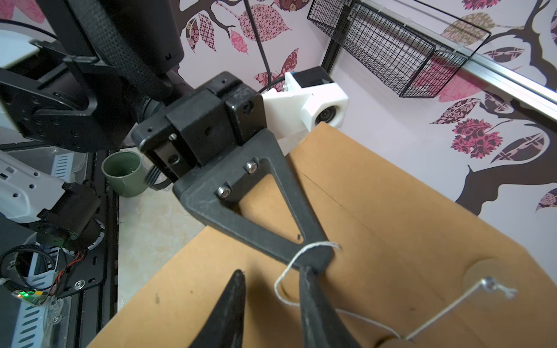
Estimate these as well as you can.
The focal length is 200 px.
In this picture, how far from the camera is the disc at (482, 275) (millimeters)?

about 91 millimeters

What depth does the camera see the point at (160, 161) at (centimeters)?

about 11.2 centimeters

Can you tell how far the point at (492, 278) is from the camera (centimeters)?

about 9.0 centimeters

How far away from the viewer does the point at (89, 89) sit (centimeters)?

about 14.1 centimeters

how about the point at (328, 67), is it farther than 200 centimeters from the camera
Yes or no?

no

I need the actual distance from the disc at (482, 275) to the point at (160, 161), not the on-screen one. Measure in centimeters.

about 17.1 centimeters

